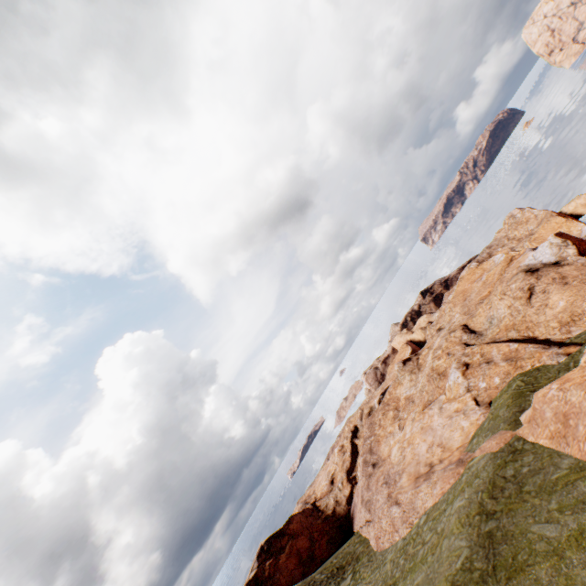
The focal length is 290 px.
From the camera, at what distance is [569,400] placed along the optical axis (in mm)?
13562

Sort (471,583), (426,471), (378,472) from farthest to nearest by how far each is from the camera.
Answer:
(378,472) > (426,471) > (471,583)

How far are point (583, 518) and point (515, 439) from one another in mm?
7231

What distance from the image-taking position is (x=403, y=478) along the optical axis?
26.9 metres

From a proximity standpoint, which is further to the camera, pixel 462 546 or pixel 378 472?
pixel 378 472

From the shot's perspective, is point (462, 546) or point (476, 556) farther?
point (462, 546)

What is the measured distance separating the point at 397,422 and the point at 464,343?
53.3 ft

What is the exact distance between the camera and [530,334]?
85.0ft

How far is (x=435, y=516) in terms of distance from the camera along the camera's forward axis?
18.4 metres

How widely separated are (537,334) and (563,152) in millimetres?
81944

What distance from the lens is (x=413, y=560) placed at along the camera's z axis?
17.0m

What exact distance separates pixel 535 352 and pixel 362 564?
73.6 ft

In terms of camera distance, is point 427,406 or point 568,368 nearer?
point 568,368

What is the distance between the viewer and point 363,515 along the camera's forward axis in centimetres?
3041

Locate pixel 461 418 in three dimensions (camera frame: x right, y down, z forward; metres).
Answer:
(14.41, 10.74, 24.98)

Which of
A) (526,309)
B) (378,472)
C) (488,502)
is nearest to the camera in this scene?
(488,502)

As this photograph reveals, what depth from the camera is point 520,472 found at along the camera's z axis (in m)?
14.0

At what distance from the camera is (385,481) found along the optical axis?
99.1 feet

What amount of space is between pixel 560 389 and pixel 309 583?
28096 millimetres

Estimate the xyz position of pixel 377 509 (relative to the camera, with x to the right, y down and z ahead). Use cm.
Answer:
(811, 2073, 2805)

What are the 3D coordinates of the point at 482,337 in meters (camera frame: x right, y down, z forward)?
(20.27, 4.76, 31.41)

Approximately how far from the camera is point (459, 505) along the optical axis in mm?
15719

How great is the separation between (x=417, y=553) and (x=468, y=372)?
16027 mm
